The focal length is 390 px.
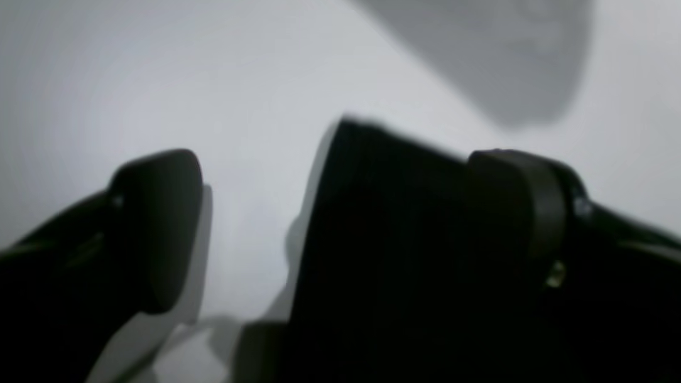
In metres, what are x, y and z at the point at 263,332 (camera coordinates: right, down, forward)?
(-0.026, 0.048, 0.133)

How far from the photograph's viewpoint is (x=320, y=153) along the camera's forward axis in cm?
14.7

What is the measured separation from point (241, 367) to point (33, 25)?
13.2 centimetres

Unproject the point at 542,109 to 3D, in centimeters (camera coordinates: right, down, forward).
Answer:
(9.7, -4.0, 18.4)

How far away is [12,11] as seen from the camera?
12.2 cm

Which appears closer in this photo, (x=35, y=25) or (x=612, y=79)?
(x=35, y=25)

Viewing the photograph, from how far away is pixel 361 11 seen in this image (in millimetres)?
162

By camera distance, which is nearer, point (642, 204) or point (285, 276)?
point (285, 276)

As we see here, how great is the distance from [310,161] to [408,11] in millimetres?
84

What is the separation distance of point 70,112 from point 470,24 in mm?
167

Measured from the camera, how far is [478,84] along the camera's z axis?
175 millimetres

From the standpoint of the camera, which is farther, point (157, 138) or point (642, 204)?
point (642, 204)

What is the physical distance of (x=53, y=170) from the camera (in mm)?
120

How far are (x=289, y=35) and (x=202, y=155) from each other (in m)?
0.059

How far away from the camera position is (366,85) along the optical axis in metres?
0.158

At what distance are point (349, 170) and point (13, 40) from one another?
0.120m

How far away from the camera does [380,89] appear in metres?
0.159

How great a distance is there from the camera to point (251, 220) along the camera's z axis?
0.136m

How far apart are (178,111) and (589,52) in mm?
204

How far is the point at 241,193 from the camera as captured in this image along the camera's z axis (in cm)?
13.6

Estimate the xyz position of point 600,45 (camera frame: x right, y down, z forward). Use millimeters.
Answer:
(139, -78, 203)
